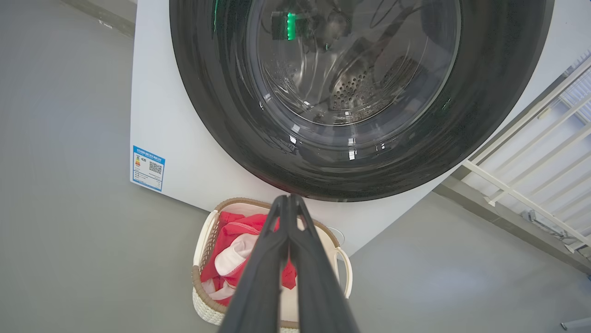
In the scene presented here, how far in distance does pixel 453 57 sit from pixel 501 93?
80mm

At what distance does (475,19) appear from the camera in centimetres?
26.0

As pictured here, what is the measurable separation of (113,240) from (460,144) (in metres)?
0.619

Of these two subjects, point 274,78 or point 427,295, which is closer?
point 274,78

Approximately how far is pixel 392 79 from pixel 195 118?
33.1 centimetres

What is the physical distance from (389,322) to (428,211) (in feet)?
2.305

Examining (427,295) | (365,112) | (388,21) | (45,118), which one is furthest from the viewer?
(427,295)

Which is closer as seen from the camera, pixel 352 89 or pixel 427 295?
pixel 352 89

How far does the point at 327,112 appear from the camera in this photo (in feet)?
1.295

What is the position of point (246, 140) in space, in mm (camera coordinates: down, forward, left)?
(-32, 373, 79)

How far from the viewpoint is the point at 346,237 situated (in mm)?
555

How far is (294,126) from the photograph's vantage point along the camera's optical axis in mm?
406

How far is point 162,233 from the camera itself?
18.17 inches

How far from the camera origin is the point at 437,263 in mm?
822

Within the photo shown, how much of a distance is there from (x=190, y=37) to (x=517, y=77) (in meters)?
0.424

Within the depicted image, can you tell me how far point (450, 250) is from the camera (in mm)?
927

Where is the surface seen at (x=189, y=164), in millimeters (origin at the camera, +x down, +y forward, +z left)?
(10, 456, 214)

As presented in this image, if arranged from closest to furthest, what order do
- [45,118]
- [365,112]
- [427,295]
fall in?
[365,112]
[45,118]
[427,295]

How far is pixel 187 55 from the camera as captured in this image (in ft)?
0.998

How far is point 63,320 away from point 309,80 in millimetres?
513

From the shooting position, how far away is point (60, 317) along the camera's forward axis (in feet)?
0.986

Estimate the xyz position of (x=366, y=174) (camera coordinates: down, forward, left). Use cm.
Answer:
(2.5, 39.2, -12.5)

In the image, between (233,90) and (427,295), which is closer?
(233,90)
